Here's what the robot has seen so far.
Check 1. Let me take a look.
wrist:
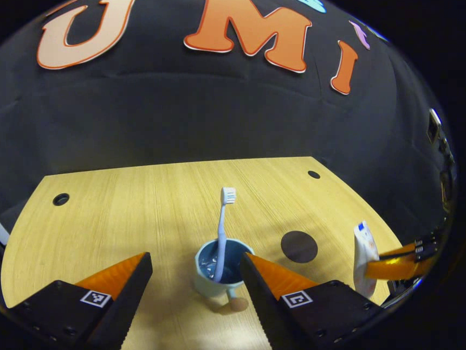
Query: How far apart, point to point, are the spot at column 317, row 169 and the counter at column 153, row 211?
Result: Approx. 689 mm
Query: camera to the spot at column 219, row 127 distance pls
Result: Approx. 507 mm
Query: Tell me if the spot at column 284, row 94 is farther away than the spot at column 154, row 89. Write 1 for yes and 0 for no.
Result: 1
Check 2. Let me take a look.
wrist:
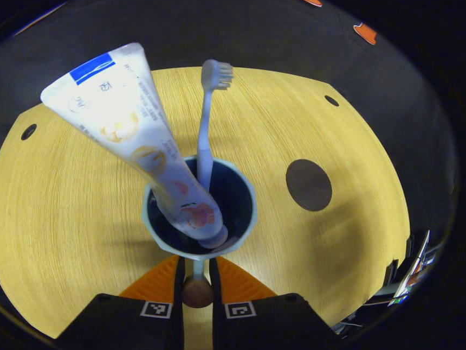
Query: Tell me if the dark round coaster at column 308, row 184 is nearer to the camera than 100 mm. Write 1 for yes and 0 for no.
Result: 0
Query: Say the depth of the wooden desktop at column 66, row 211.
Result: Approx. 139 mm
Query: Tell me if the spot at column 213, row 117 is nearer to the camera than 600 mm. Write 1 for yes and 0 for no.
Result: 1
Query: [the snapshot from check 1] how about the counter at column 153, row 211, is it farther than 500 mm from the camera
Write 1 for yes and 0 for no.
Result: 0
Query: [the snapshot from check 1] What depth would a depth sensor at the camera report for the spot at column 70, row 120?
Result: Approx. 277 mm
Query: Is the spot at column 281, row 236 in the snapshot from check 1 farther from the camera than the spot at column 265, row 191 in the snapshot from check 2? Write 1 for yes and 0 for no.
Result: 1
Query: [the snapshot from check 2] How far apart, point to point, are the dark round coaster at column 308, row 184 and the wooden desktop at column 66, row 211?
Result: Approx. 341 mm
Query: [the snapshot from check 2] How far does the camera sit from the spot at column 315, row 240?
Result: Approx. 210 mm
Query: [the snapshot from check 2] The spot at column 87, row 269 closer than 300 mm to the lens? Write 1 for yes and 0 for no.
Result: 1
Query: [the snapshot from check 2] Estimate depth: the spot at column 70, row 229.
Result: Approx. 131 mm
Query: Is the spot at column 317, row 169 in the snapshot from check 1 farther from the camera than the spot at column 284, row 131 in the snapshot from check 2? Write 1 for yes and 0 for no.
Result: 1
